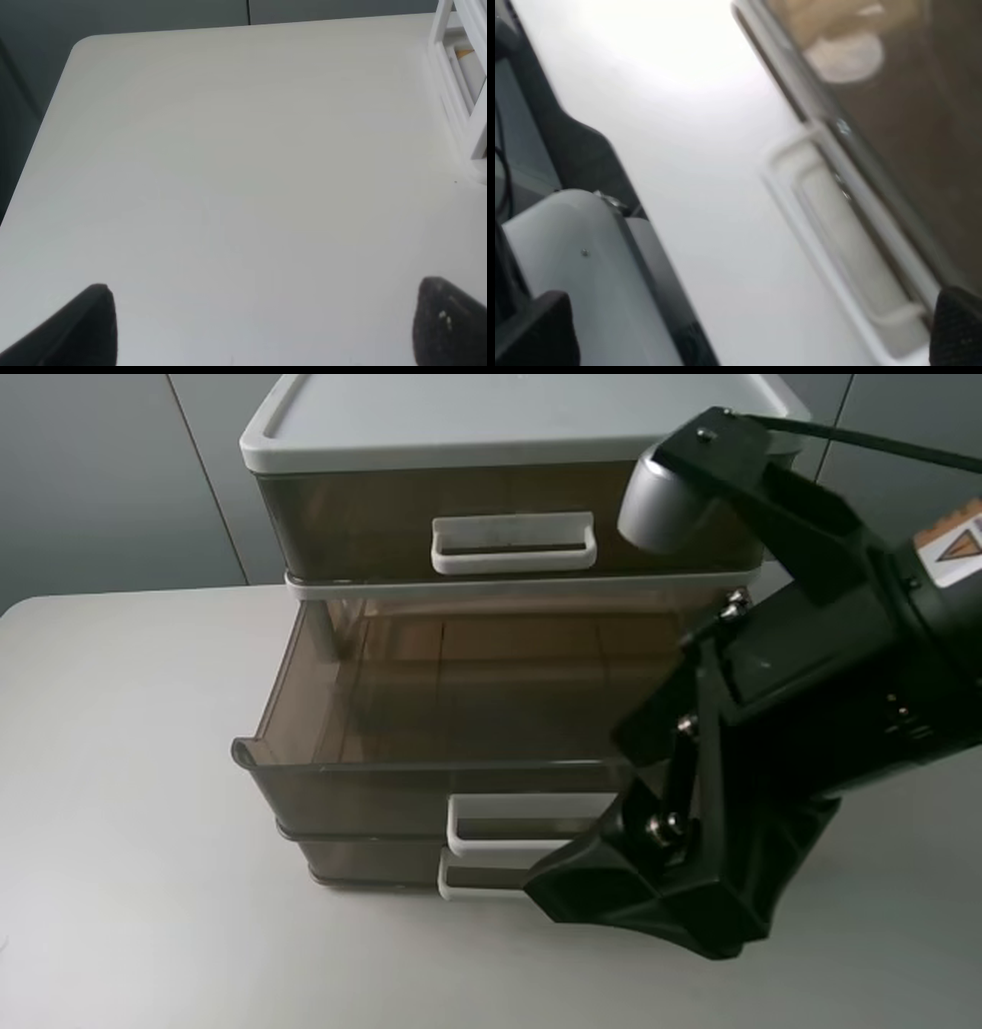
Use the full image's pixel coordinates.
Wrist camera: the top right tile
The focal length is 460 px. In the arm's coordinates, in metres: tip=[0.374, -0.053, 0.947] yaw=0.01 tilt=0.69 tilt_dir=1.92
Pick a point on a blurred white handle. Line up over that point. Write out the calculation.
Blurred white handle: pixel (837, 252)
Going straight down, the gripper lands at: (814, 301)
Offset right in the image ≈ 0.018 m
Offset up in the image ≈ 0.034 m
Image right, in the arm's axes = (cos(yaw), sin(yaw)) = (cos(0.01), sin(0.01)) = (1.000, 0.010)
Image up, in the arm's axes = (-sin(yaw), cos(yaw)) = (-0.010, 1.000)
Move = offset right · image right + offset up · image up = 0.018 · (1.000, 0.010) + 0.034 · (-0.010, 1.000) = (0.018, 0.034) m
Goal = tip + move = (0.374, -0.053) + (0.018, 0.034) = (0.392, -0.019) m
Distance to move = √(0.018² + 0.034²) = 0.038 m
Lined up already (within 0.02 m)? 0.038 ≥ 0.02, so no
